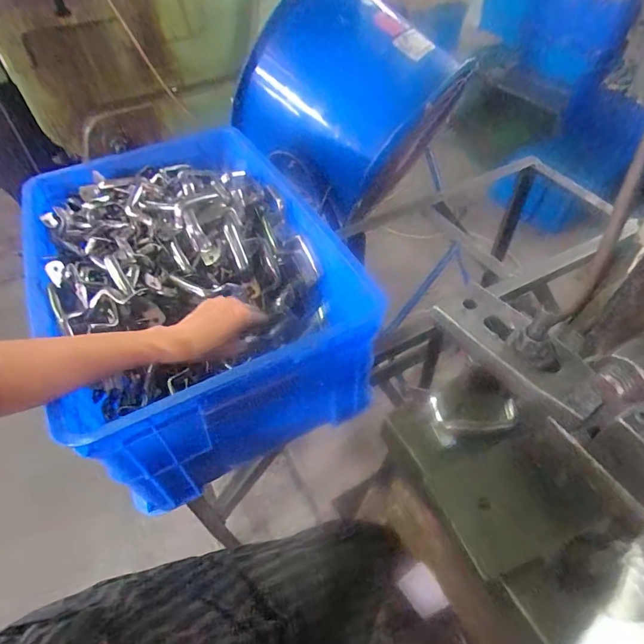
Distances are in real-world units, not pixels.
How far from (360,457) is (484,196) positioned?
3.913 feet

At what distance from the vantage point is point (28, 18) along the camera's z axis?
110.1 cm

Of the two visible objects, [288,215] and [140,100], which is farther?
[140,100]

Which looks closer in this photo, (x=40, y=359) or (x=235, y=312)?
(x=40, y=359)

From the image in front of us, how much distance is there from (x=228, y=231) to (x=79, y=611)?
1.404 ft

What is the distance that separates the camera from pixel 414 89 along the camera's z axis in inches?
44.57

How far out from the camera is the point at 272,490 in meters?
1.109

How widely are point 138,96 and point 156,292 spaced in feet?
3.160

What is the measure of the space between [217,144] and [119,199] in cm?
17.9

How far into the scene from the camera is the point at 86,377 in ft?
1.340

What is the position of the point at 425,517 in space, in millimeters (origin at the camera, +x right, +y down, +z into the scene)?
(103, 194, 432)

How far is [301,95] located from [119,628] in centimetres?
105.3

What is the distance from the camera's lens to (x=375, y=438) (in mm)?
1268

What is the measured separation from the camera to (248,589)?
1.503 ft

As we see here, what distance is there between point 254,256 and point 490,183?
1449mm

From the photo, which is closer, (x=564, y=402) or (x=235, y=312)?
(x=564, y=402)

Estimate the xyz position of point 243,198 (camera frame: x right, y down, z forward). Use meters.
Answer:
(-0.119, -0.186, 0.656)

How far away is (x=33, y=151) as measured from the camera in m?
1.449

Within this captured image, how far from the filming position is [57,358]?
394mm

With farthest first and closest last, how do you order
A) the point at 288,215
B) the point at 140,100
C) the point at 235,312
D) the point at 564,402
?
the point at 140,100, the point at 288,215, the point at 235,312, the point at 564,402

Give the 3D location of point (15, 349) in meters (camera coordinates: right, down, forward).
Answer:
(-0.264, 0.024, 0.375)

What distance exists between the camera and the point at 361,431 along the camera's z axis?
1282 mm

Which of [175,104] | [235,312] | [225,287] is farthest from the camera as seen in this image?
[175,104]
